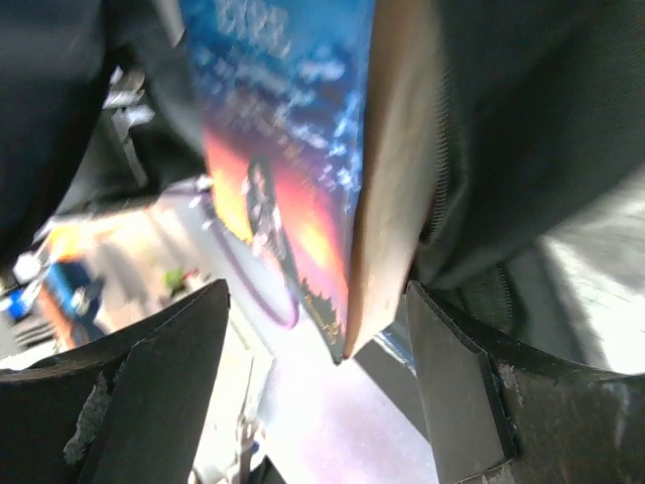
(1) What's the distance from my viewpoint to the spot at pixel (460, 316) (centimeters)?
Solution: 10.6 cm
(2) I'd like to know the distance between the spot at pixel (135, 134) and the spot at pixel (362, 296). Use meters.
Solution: 0.255 m
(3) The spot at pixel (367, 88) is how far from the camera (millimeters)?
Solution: 124 mm
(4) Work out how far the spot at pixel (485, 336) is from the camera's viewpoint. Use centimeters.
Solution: 9.1 cm
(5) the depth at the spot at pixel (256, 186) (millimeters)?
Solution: 210 mm
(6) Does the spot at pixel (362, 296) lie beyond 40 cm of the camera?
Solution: No
